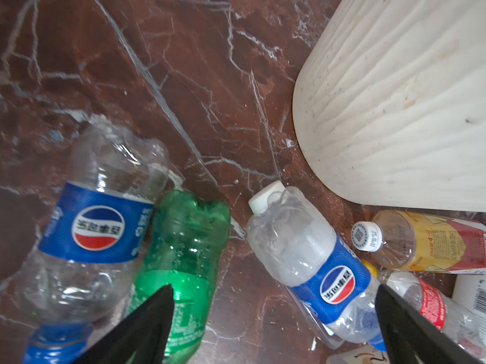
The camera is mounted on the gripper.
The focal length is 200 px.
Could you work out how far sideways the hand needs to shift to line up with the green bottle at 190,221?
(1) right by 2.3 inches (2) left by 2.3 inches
(2)
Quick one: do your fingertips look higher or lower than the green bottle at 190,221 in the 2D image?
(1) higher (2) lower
(2)
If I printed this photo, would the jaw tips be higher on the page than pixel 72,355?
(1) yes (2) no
(1)
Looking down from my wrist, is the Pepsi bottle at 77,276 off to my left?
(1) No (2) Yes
(2)
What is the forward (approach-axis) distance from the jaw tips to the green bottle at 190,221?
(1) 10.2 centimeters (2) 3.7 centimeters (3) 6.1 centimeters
(3)
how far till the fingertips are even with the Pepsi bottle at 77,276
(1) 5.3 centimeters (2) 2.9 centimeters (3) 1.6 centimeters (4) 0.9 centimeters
(2)
